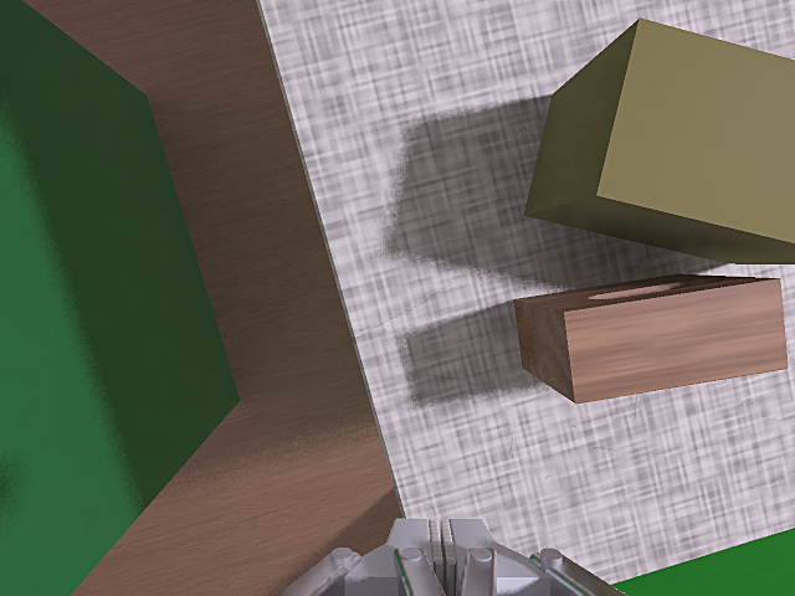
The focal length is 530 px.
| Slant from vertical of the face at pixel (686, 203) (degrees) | 90° |
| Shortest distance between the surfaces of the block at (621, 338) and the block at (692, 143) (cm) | 1.2 cm |
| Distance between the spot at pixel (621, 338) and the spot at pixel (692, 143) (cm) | 8.0 cm |
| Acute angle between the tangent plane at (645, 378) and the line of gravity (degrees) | 90° |
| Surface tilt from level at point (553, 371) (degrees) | 90° |
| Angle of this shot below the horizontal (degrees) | 84° |
